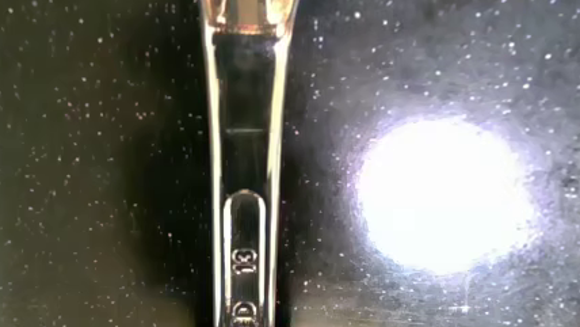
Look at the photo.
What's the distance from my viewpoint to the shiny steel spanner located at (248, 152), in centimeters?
Close to 7.7 centimeters.
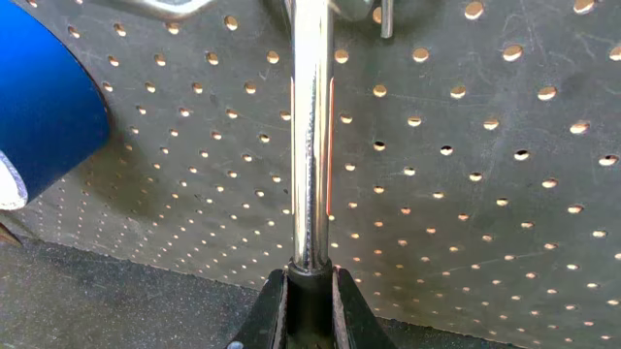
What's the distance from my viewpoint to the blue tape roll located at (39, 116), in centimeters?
Close to 13.7 centimeters.
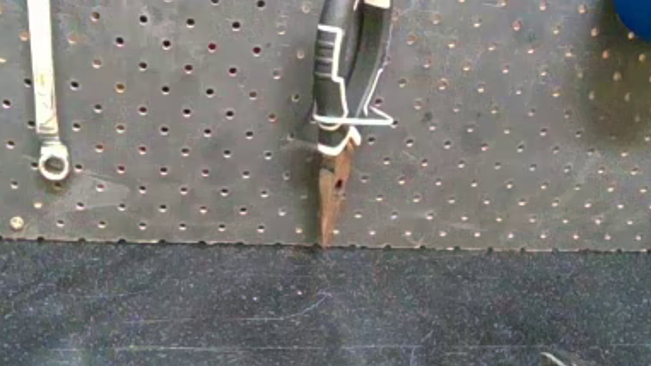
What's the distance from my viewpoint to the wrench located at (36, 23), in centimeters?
Close to 27.9 centimeters.
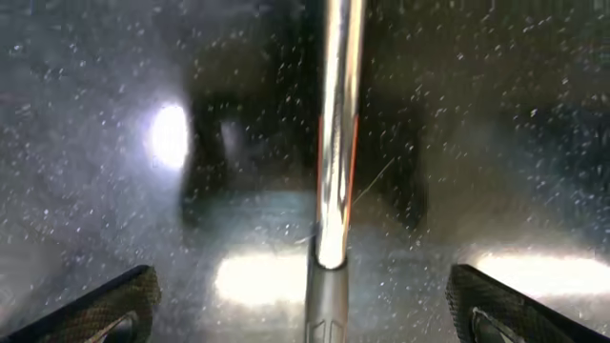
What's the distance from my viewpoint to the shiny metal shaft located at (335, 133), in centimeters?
Close to 8.5 centimeters.
